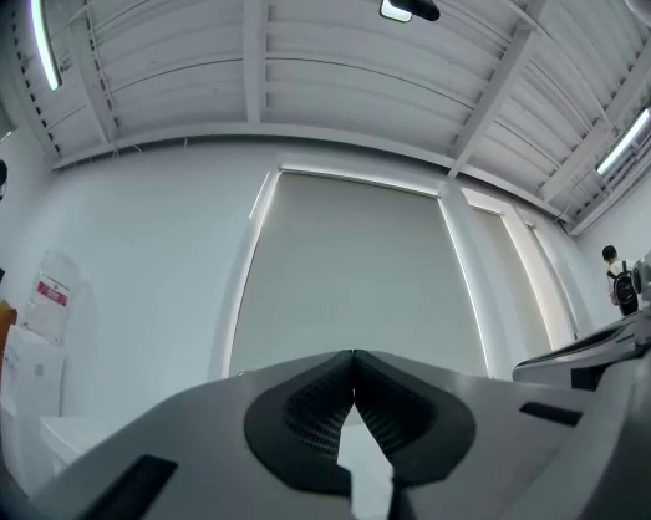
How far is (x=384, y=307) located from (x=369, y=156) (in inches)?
53.48

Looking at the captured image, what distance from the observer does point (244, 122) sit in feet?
4.460

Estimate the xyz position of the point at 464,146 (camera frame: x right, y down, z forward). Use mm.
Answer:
(1272, -1092, 1314)

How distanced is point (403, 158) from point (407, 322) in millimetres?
1578

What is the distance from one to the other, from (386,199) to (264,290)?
1.217 m

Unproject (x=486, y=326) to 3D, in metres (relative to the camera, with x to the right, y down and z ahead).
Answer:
(1.069, 0.459, 0.957)

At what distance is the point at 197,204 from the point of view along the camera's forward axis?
1.080m

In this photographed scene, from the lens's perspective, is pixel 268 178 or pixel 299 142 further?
pixel 299 142

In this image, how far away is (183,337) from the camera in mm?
693

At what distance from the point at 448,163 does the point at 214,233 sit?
2024 mm

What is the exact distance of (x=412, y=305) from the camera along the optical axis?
1.050 meters

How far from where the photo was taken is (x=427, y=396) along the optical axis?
5.6cm

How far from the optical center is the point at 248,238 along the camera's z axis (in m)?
1.069

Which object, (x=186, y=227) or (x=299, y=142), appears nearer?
(x=186, y=227)

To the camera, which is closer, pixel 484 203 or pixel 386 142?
pixel 386 142

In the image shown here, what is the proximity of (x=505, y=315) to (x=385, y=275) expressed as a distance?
2.933 ft

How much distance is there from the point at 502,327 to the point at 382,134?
1862 mm

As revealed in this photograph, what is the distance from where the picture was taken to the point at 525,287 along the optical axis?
3.946ft

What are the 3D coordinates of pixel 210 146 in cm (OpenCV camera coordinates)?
(-106.2, -101.9, 145.6)

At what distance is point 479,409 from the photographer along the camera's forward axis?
4.3cm

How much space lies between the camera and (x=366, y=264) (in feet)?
3.850
